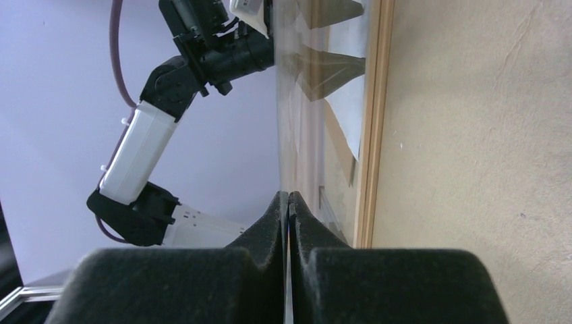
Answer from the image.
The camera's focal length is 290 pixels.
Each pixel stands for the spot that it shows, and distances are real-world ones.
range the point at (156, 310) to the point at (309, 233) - 6.3 centimetres
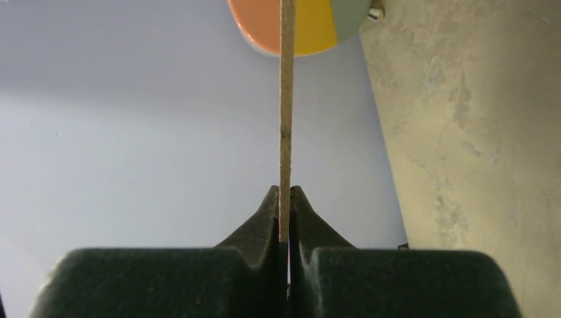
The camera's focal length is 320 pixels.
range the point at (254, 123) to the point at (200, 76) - 15.4 centimetres
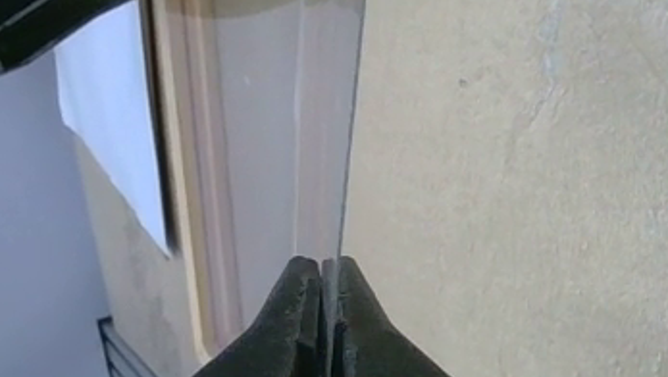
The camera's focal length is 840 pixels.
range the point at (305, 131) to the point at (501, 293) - 11.6 centimetres
